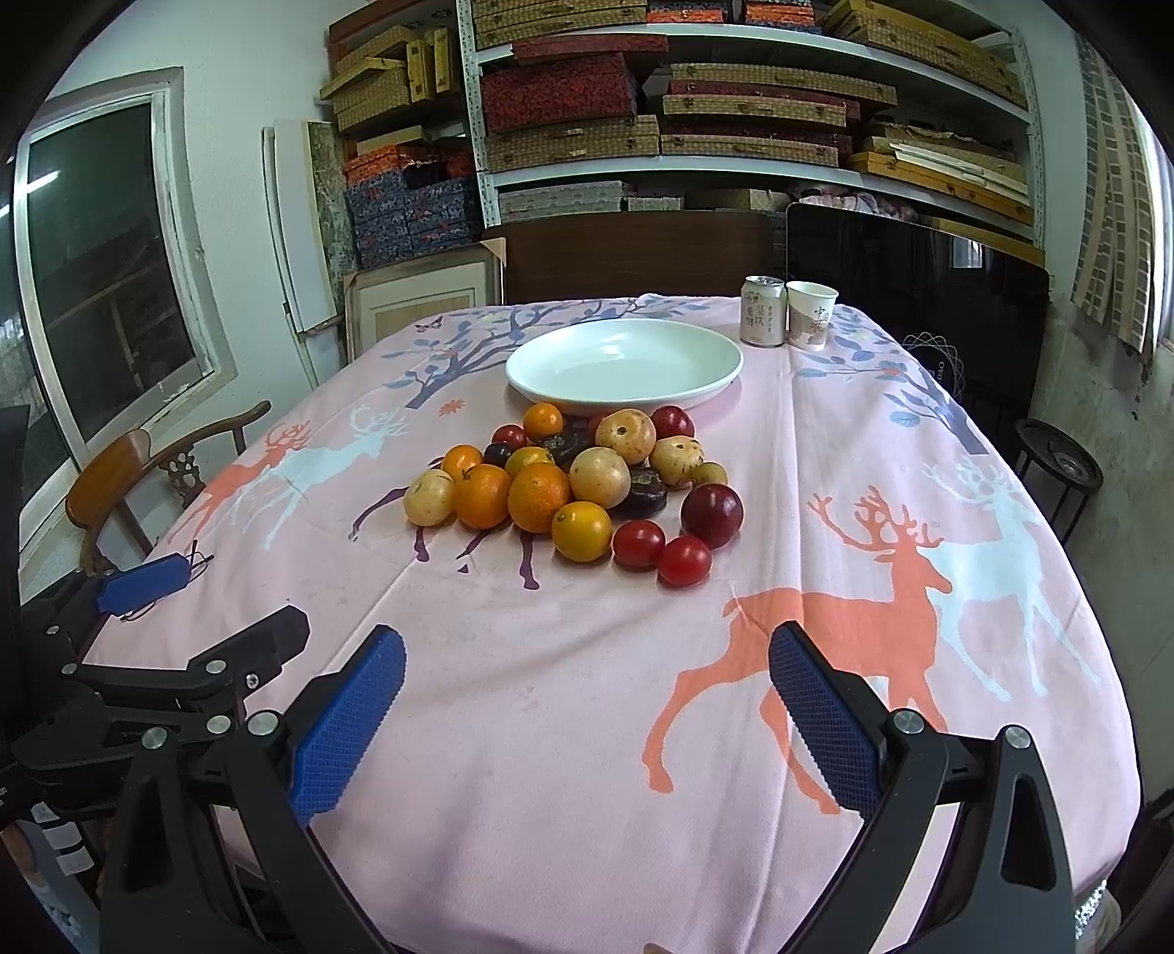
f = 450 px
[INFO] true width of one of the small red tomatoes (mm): 32
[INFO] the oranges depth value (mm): 286
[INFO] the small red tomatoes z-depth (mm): 253
